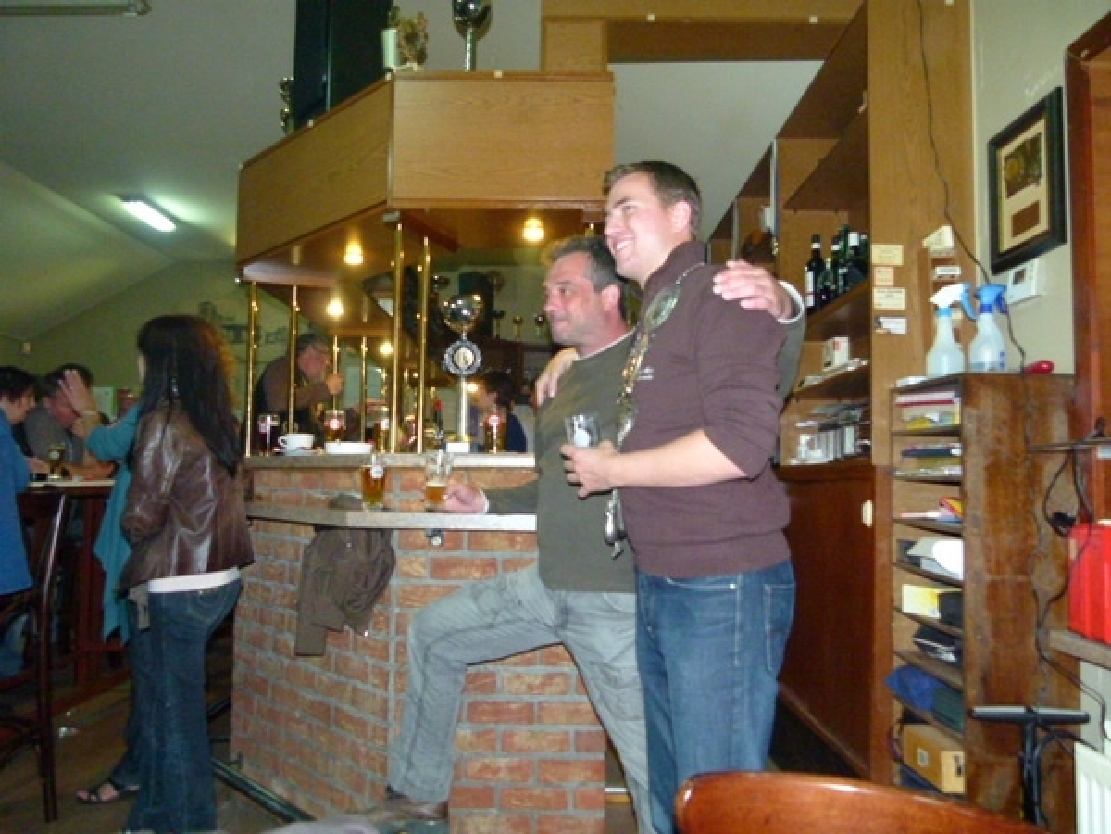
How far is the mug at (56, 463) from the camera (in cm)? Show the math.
Edges: (56, 445), (58, 478)
Physical size ≈ 13.8 cm
Size in pixels = √((58 - 56)² + (478 - 445)²) = 33 px
Focal length ≈ 800 px
Distance from the camera = focal length · physical size / size in pixels = 800 · 13.8 / 33 = 334.5 cm
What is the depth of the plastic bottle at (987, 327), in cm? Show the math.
Edges: (987, 283), (987, 372)
Physical size ≈ 21.6 cm
Size in pixels = 372 - 283 = 89 px
Distance from the camera = focal length · physical size / size in pixels = 800 · 21.6 / 89 = 194.2 cm
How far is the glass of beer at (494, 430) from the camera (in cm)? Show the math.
Edges: (494, 407), (494, 453)
Physical size ≈ 13.7 cm
Size in pixels = 453 - 407 = 46 px
Distance from the camera = focal length · physical size / size in pixels = 800 · 13.7 / 46 = 238.3 cm
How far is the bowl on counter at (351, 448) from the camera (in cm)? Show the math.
Edges: (324, 447), (373, 448)
Physical size ≈ 15.9 cm
Size in pixels = √((373 - 324)² + (448 - 447)²) = 49 px
Distance from the camera = focal length · physical size / size in pixels = 800 · 15.9 / 49 = 259.6 cm
